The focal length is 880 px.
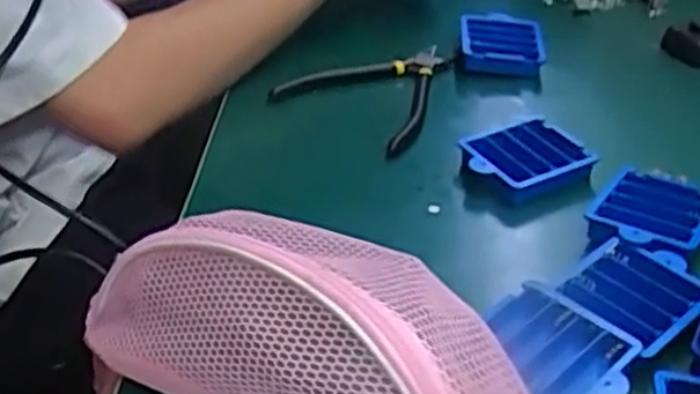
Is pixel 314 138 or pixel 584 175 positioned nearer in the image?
pixel 584 175

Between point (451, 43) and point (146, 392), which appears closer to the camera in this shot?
point (146, 392)

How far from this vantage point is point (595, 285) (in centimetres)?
47.0

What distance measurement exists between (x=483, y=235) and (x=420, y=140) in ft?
0.328

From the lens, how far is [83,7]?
1.940ft

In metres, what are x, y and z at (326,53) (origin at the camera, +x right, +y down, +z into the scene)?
(-0.019, -0.118, 0.725)

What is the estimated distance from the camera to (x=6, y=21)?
1.809 feet

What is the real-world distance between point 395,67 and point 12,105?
0.920ft

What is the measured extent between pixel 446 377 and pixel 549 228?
8.88 inches

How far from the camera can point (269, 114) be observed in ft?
2.159

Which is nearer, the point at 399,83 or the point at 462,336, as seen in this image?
the point at 462,336

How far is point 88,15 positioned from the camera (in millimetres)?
588

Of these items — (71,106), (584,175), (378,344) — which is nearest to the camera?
(378,344)

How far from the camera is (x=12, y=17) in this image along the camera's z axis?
0.551 metres

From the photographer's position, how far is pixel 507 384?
1.171 feet

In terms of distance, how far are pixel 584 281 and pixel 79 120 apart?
1.242 feet

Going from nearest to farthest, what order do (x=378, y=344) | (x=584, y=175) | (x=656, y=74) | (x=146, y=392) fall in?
(x=378, y=344), (x=146, y=392), (x=584, y=175), (x=656, y=74)

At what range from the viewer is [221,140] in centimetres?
69.2

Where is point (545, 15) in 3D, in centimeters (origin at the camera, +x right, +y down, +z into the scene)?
(17.4, -16.2, 78.8)

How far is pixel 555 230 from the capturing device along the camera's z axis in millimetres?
541

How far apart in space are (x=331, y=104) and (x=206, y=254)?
0.914ft

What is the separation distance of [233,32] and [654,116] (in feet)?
1.090

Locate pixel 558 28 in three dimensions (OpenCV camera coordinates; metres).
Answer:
(0.182, -0.147, 0.772)
